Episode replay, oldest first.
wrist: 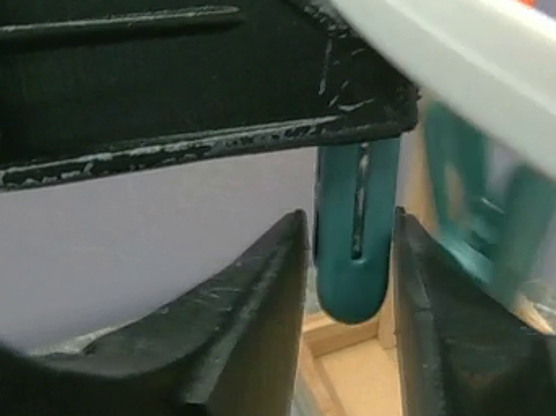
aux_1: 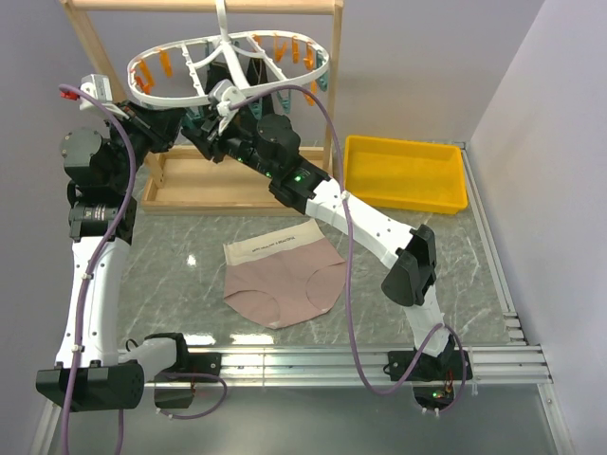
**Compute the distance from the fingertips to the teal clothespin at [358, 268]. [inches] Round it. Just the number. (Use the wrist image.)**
1

